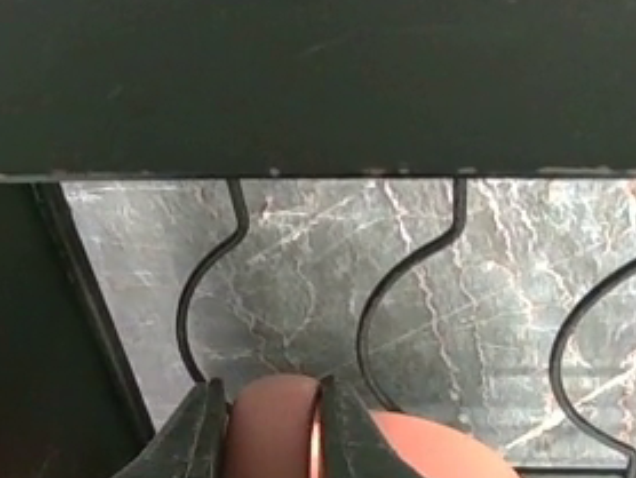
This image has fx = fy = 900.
### How far from the camera would you say pixel (170, 94) is (mm)? Spell it out.
eighty-seven millimetres

### What's the range from the camera to pixel (589, 293) (mm)? Spell it out.
one hundred eighty-one millimetres

### How far does the camera sit from pixel (440, 108) (mm)? Spell it out.
eighty millimetres

### How far away from the viewer does pixel (236, 252) sit (mm)? Spell it out.
one hundred eighty-seven millimetres

### whats closer to the camera pixel (586, 56) or pixel (163, 234)
pixel (586, 56)

### quick q: pixel (145, 92) under 40 millimetres from the cam?
no

### Any idea how far pixel (586, 56) is from pixel (440, 108) (mm)? Spell it out.
fifteen millimetres

